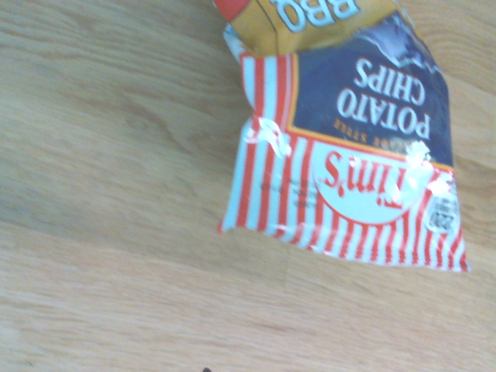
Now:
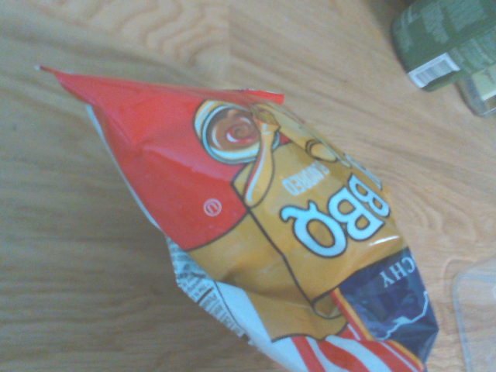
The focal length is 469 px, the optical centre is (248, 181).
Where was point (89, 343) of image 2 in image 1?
[190, 108]
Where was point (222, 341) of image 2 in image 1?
hidden
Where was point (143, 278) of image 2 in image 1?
[234, 79]
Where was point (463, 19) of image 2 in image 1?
out of view
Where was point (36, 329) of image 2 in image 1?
[157, 88]
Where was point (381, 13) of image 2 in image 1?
out of view
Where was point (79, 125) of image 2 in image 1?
out of view
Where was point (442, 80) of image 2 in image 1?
out of view
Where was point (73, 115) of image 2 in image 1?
out of view
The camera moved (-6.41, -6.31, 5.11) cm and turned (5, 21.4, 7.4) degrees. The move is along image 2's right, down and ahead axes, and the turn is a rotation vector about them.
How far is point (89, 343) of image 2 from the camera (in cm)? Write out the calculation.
In image 1: (190, 108)
Lens distortion: small
With the camera's turn undone = (190, 108) rotated by (-5, -21.4, -7.4) degrees = (-12, 164)
Parallax in y = 164 − 343 = -179 px
Pixels from centre = 164 − 181 = -17 px
Depth = (focal length × move down − pixels from centre × move ahead) ÷ parallax = (469 × (-6.31) − (-17) × 5.11) ÷ (-179) = (-2959.39 − (-86.87)) ÷ (-179) = -2872.52 ÷ (-179) = 16.0 cm
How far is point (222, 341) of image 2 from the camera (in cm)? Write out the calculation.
In image 1: hidden, so can't triangulate
Depth by eye ≈ 19.5 cm
